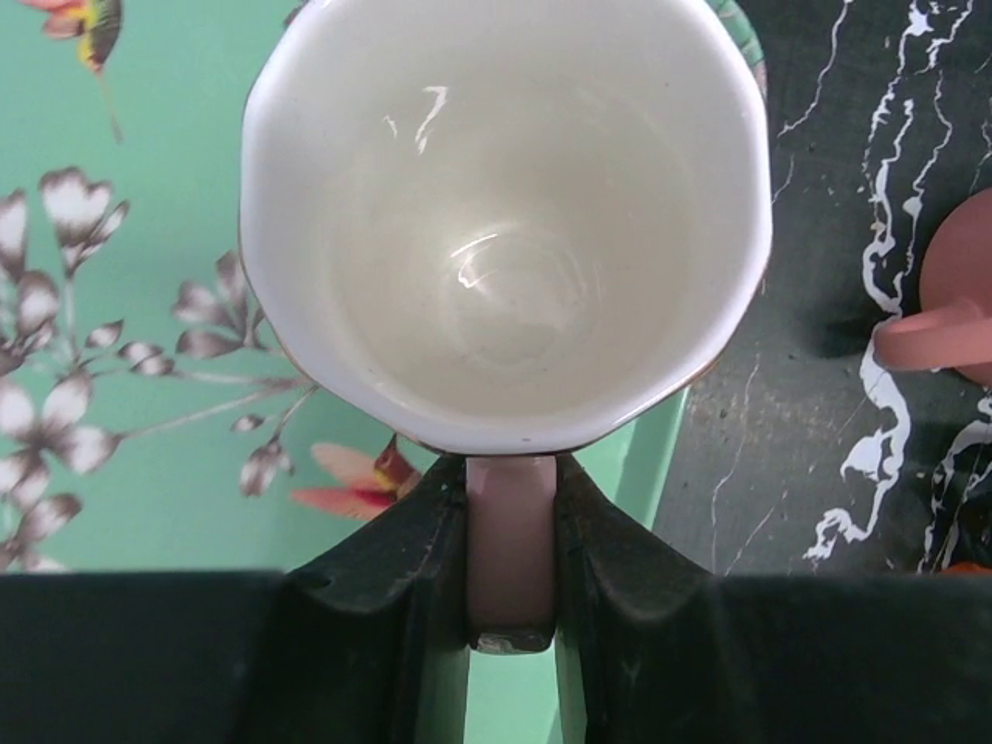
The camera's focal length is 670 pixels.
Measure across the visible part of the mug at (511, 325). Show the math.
Physical span ≈ 6.4 cm
Edges: (272, 325), (737, 325)
Span in pixels = 737 − 272 = 465 px
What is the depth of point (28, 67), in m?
0.238
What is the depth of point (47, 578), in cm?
3.4
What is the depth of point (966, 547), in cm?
24.9
